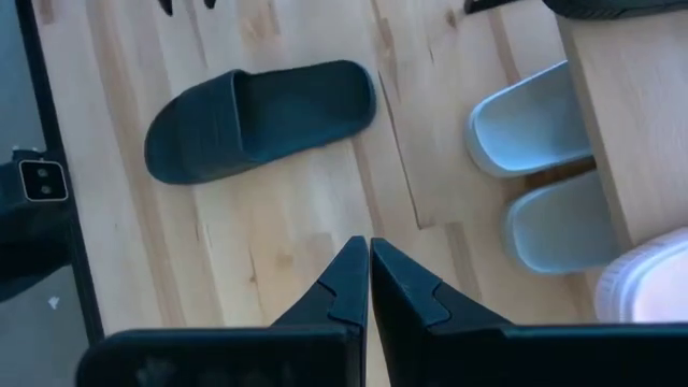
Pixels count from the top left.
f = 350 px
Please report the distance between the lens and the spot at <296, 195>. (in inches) About 14.4 in
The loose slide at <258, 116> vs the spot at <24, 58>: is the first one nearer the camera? Yes
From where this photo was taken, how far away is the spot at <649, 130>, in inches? About 7.6 in
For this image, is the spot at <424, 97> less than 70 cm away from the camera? Yes
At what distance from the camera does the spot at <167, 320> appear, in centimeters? About 37.9 cm
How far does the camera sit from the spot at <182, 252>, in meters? About 0.377 m
